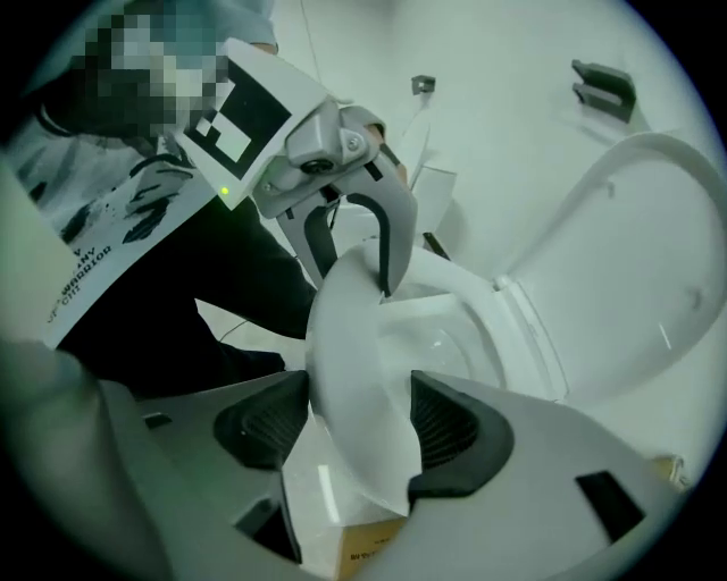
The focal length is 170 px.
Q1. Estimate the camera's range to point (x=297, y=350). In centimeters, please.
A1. 77.6 cm

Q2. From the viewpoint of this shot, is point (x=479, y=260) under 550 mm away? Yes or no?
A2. no

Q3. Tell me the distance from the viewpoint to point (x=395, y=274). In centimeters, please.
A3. 13.9 cm

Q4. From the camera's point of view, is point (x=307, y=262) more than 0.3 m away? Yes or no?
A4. no

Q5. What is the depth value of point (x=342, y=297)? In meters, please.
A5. 0.129 m

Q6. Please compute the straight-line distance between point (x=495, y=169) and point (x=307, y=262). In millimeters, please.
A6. 889 mm

